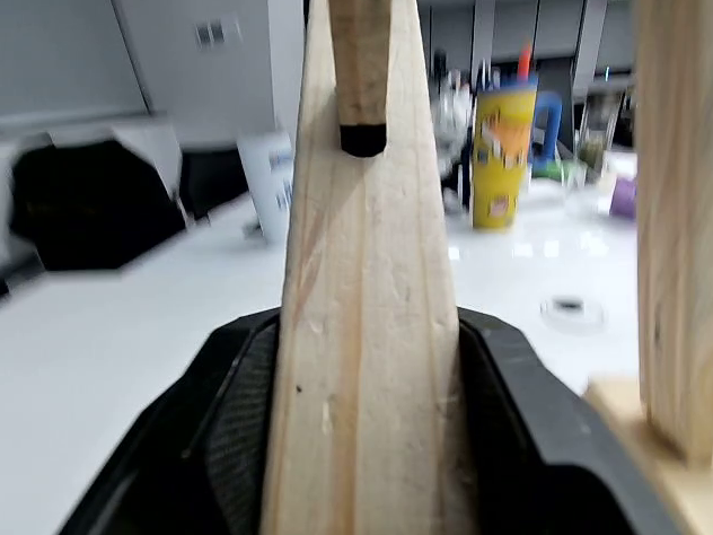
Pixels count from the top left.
From the look of it, the leg located at x=368, y=336 is 77 mm from the camera.
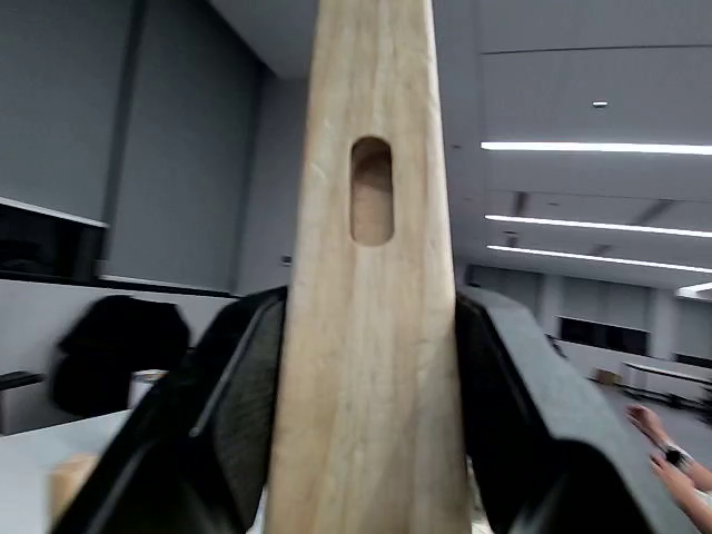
From the look of it, the loose wooden leg located at x=374, y=132 is 87 mm from the camera.
